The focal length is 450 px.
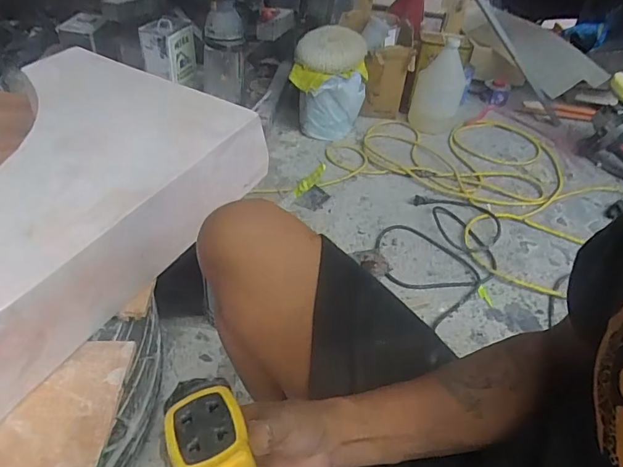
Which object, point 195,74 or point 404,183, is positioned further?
point 195,74

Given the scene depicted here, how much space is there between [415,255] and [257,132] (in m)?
0.555

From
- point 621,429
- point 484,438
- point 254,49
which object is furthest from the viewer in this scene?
point 254,49

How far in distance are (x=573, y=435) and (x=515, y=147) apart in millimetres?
1359

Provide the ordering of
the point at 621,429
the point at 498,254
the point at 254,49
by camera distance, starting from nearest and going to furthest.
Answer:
the point at 621,429
the point at 498,254
the point at 254,49

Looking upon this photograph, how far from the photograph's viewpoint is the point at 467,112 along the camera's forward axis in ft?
5.344

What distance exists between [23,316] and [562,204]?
4.315ft

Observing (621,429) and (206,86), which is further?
(206,86)

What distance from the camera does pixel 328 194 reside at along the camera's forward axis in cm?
121.5

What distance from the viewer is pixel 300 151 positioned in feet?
4.538

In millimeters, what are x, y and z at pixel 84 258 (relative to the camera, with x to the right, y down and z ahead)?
(-246, 27, 490)

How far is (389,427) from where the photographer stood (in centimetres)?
37.1

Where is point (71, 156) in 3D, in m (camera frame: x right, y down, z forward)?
(-0.300, -0.097, 0.565)

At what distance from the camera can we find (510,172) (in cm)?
139.7

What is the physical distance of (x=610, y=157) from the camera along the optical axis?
59.11 inches

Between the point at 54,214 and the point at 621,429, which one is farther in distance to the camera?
the point at 54,214

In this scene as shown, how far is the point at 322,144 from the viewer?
1429 mm

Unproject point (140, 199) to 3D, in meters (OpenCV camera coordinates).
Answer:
(-0.206, -0.041, 0.547)

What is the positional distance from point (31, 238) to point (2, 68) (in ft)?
3.969

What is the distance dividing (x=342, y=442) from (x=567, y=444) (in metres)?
0.167

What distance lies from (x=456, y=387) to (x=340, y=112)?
1131mm

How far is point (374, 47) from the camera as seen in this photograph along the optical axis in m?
1.446

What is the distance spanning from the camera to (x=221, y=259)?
433 millimetres
